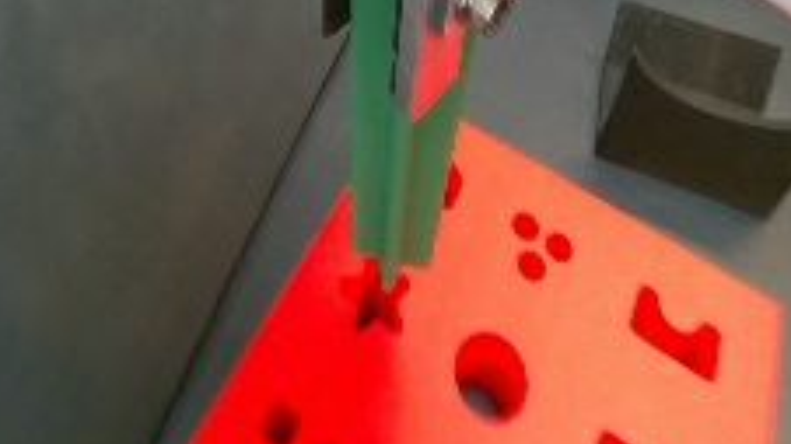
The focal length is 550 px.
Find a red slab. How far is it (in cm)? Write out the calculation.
Pixel: (624, 386)
Edges: (243, 361), (778, 361)
Size in the image = 778 - 243 = 535 px
Real size ≈ 27.1 cm
Distance from the camera = focal length × real size / size in the image = 550 × 27.1 / 535 = 27.9 cm
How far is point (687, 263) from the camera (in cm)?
30.4
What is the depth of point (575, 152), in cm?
40.9
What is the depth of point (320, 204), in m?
0.385
